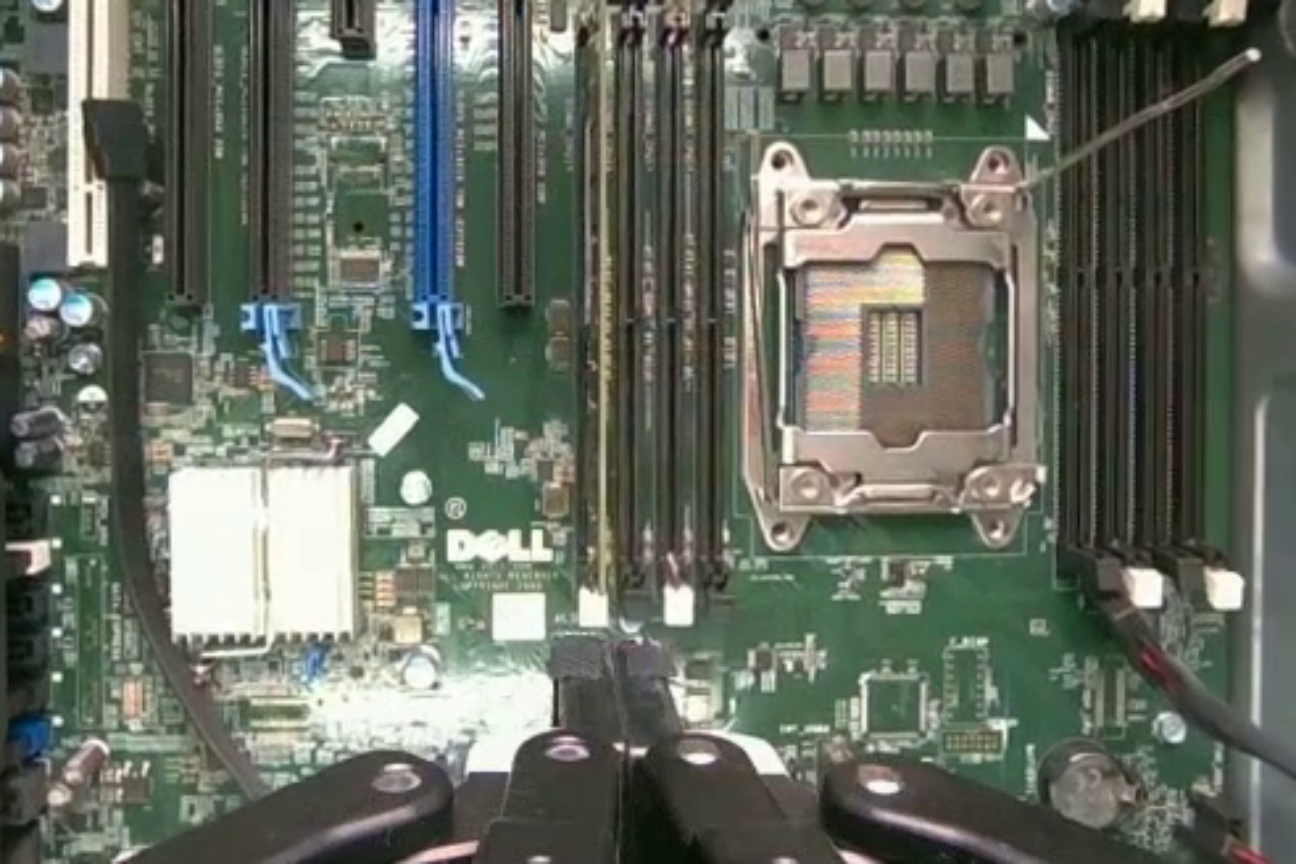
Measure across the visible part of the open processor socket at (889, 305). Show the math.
Real span ≈ 8.4 cm
Endpoints: (888, 184), (892, 516)
Apparent span = √((892 − 888)² + (516 − 184)²) = 332 px
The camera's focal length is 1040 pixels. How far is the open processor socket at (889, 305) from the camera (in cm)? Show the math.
Distance from the camera = focal length × real span ÷ apparent span = 1040 × 8.4 ÷ 332 = 26.3 cm
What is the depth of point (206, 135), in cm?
25.9
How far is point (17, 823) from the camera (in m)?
0.25
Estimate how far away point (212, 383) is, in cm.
26.1
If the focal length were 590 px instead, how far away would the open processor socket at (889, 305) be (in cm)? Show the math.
Distance from the camera = focal length × real span ÷ apparent span = 590 × 8.4 ÷ 332 = 14.9 cm
